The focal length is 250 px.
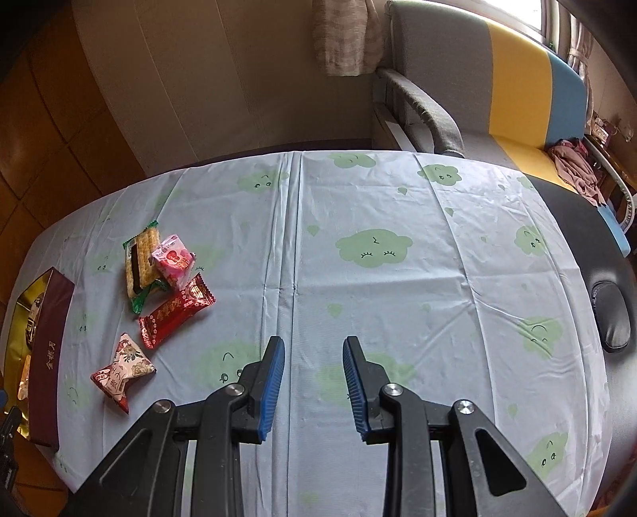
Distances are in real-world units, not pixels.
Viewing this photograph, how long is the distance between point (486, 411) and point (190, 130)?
4.915 feet

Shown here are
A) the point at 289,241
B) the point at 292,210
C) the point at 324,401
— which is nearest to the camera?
the point at 324,401

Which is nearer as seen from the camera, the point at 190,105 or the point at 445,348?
the point at 445,348

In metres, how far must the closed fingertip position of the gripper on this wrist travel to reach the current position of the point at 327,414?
0.07

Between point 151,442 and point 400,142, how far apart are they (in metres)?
0.85

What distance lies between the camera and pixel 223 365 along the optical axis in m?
0.18

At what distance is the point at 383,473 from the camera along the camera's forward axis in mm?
125

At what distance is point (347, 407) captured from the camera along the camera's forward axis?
0.510 feet

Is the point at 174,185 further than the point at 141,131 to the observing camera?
No

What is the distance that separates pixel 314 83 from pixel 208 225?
1015mm

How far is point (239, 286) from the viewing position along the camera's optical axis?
0.21 m

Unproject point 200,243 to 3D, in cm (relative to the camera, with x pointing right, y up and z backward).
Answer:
(-12.4, 3.8, -24.7)

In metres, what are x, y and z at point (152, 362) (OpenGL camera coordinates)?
(-0.149, -0.079, -0.182)

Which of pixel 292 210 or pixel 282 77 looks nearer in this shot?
pixel 292 210

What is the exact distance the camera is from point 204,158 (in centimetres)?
119.7

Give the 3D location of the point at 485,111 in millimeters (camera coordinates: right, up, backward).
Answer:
(653, 634, -589)

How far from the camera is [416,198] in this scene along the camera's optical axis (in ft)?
0.82

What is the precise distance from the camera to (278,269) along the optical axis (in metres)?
0.22

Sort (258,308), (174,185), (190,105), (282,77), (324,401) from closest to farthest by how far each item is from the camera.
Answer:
(324,401)
(258,308)
(174,185)
(282,77)
(190,105)

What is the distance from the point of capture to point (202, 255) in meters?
0.24

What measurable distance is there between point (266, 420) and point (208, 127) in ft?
4.53

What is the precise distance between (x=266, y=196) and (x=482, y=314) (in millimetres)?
258

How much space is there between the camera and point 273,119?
1.02 m

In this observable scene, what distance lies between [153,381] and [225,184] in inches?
9.94

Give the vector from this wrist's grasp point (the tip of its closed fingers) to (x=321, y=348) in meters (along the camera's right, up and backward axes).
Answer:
(0.005, -0.017, -0.051)

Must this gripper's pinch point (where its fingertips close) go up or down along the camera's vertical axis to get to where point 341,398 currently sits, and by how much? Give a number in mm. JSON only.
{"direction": "down", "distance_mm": 50}

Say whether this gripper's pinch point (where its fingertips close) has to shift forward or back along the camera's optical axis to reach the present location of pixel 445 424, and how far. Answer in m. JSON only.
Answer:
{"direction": "back", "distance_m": 0.070}
